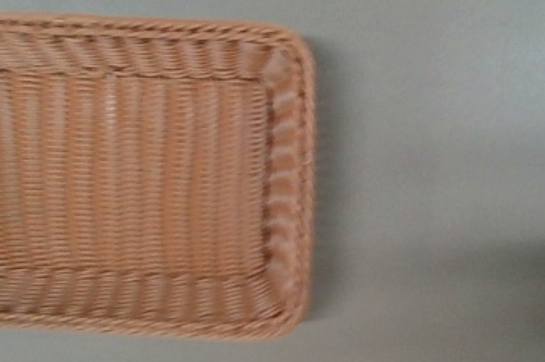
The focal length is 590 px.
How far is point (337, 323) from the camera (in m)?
0.54
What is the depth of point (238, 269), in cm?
53.1
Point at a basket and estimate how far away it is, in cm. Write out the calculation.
Pixel: (82, 174)
Endpoints: (78, 329), (92, 17)
Apparent size = sqrt((92 - 78)^2 + (329 - 17)^2) = 312 px
True size ≈ 24.6 cm
Distance from the camera = focal length * true size / apparent size = 590 * 24.6 / 312 = 46.5 cm
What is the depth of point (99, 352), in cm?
54.5
